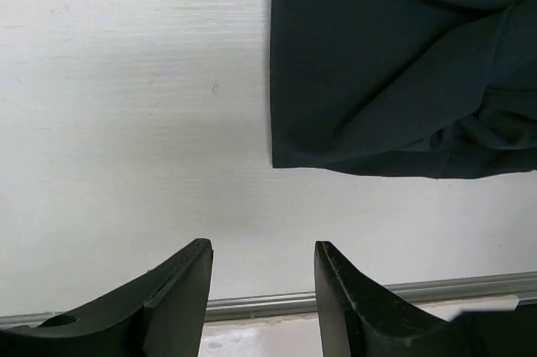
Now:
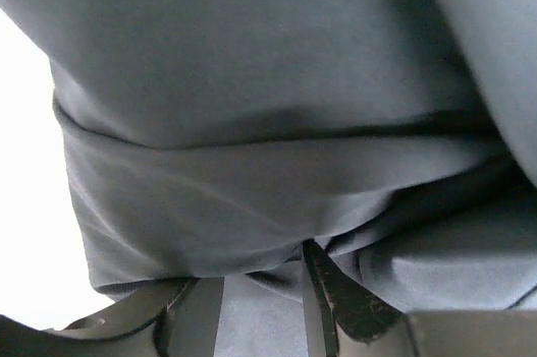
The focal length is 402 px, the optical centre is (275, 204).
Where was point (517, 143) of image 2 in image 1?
out of view
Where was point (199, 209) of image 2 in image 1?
out of view
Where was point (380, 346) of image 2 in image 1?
on the gripper
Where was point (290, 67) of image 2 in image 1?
out of view
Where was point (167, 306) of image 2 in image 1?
on the gripper
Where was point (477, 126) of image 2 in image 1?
out of view
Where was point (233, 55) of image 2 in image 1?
out of view
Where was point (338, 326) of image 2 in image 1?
on the gripper
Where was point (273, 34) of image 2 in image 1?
out of view
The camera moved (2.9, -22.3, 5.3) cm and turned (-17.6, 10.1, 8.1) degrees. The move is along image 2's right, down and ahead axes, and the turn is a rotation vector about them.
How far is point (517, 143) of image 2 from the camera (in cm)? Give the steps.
In image 1: out of view, so can't triangulate
Depth by eye ≈ 11.1 cm
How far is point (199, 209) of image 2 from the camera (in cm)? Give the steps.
In image 1: out of view, so can't triangulate
Depth by eye ≈ 10.0 cm
